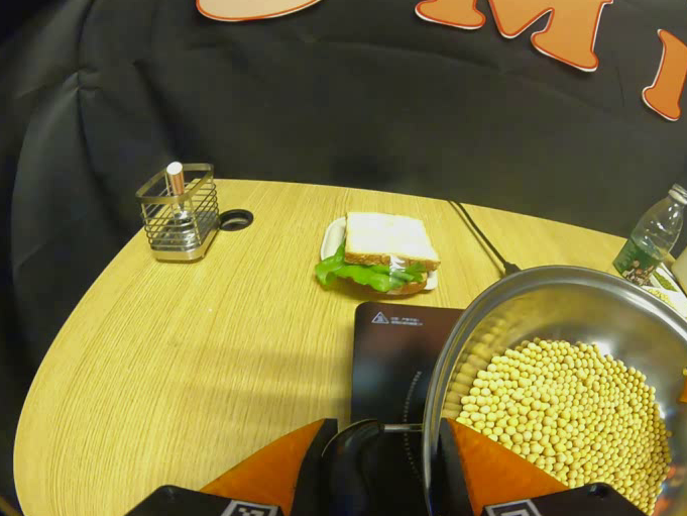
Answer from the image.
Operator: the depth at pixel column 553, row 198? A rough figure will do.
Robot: 616 mm
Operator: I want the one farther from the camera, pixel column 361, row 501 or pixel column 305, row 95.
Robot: Pixel column 305, row 95
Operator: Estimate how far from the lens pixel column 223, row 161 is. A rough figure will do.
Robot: 638 mm
